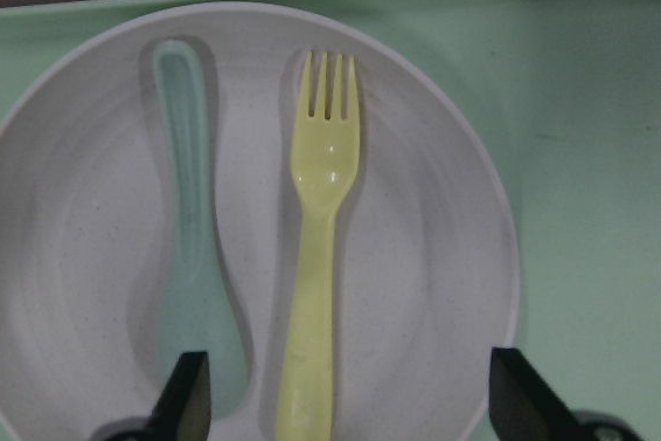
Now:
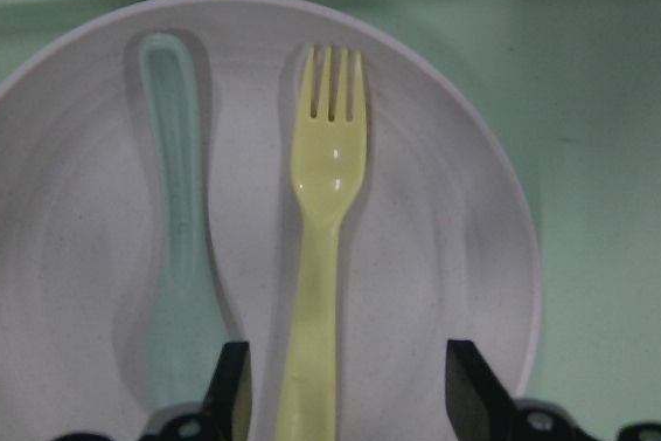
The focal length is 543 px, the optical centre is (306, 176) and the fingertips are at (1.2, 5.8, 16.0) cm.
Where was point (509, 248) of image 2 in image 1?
[490, 237]
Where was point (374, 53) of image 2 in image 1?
[366, 57]
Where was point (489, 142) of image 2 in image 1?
[471, 138]
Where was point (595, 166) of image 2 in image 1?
[572, 161]
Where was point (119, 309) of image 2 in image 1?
[133, 293]
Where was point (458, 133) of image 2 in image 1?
[443, 131]
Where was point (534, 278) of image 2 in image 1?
[513, 264]
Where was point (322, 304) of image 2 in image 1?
[319, 289]
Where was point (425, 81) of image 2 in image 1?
[413, 83]
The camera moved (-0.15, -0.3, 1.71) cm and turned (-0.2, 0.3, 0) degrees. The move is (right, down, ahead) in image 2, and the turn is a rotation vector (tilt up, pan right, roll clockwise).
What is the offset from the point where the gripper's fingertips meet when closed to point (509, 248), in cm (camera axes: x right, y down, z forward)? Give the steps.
Same point in image 1: (490, 237)
Lens distortion: small
Without the rotation = (490, 237) rotated by (0.2, -0.3, 0) degrees = (487, 235)
Disparity in x = 487 - 509 = -22 px
Pixels from centre = 487 - 306 = 181 px
Depth = (focal length · move right - pixels from centre · move ahead) / disparity = (543 · (-0.15) - 181 · 1.71) / (-22) = (-81.45 - 309.51) / (-22) = -390.96 / (-22) = 17.8 cm
Right of the camera = (x - centre x) · depth / focal length = (509 - 306) · 17.8 / 543 = 6.7 cm
Down from the camera = (y - centre y) · depth / focal length = (248 - 176) · 17.8 / 543 = 2.4 cm
Offset = (right, down, depth) - fingertips = (6.7, 2.4, 17.8) - (1.2, 5.8, 16.0) = (5.5, -3.4, 1.8) cm
Would closing now pinch that exact spot? no
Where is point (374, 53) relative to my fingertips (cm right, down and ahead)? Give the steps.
Same point in image 1: (366, 57)
Lens distortion: small
Without the rotation = (366, 57) rotated by (0.2, -0.3, 0) degrees = (363, 55)
Disparity in x = 363 - 374 = -11 px
Pixels from centre = 363 - 306 = 57 px
Depth = (focal length · move right - pixels from centre · move ahead) / disparity = (543 · (-0.15) - 57 · 1.71) / (-11) = (-81.45 - 97.47) / (-11) = -178.92 / (-11) = 16.3 cm
Right of the camera = (x - centre x) · depth / focal length = (374 - 306) · 16.3 / 543 = 2.0 cm
Down from the camera = (y - centre y) · depth / focal length = (53 - 176) · 16.3 / 543 = -3.7 cm
Offset = (right, down, depth) - fingertips = (2.0, -3.7, 16.3) - (1.2, 5.8, 16.0) = (0.8, -9.5, 0.3) cm
Would closing now pinch that exact spot? no
